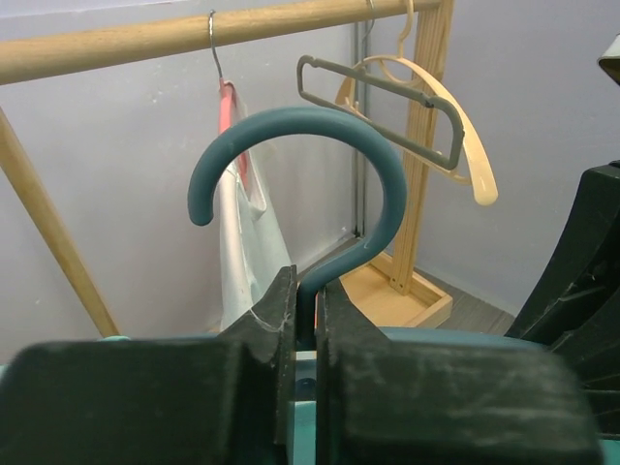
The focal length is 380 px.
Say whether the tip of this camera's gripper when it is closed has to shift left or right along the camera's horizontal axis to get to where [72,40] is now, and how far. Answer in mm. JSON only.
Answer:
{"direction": "left", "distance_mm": 181}

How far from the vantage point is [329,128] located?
0.286ft

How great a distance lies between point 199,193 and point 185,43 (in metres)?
0.297

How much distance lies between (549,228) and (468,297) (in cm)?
21.2

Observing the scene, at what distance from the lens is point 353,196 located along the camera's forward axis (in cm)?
100.2

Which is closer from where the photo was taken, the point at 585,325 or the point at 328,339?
the point at 328,339

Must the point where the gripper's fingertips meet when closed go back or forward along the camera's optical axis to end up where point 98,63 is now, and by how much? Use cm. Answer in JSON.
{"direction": "forward", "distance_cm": 15.4}

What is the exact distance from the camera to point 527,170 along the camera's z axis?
0.675 m

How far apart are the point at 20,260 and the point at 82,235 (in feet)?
0.264

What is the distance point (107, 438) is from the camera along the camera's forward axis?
29 millimetres

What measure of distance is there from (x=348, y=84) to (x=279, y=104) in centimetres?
13.4

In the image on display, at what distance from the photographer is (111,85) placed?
511 millimetres

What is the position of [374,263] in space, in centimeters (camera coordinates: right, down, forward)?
(15.0, 6.7, 88.7)

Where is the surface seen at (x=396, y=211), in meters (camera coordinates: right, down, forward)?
(0.023, -0.006, 0.103)

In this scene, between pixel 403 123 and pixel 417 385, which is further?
pixel 403 123

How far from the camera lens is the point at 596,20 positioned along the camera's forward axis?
52.3cm

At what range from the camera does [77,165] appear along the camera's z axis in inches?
20.31

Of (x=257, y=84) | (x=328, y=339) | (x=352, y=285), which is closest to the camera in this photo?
(x=328, y=339)

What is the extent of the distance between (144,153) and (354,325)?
569 mm

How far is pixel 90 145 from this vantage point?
0.519 meters

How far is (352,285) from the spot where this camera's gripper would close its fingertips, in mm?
717

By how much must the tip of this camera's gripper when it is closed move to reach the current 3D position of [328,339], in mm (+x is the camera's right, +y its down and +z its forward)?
(6, 5, -69)

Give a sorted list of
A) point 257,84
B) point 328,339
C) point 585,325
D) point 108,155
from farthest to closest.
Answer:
point 257,84
point 108,155
point 585,325
point 328,339

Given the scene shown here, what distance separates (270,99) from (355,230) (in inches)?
18.57

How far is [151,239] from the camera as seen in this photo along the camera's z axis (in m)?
0.637

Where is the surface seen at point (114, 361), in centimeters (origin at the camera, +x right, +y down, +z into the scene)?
(-1.7, 1.1, 3.3)

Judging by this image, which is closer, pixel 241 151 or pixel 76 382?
pixel 76 382
